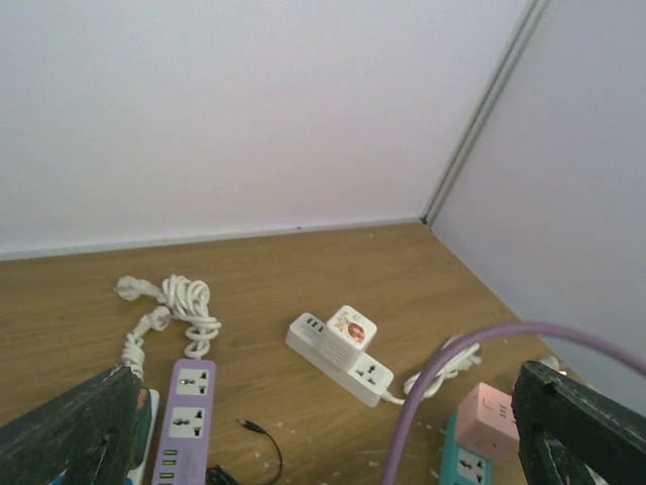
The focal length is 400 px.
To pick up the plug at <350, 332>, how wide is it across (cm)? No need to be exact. 6
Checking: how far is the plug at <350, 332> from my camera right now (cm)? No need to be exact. 50
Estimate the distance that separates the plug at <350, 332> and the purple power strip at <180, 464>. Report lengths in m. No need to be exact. 0.24
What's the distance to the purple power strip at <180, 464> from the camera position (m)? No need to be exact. 0.39
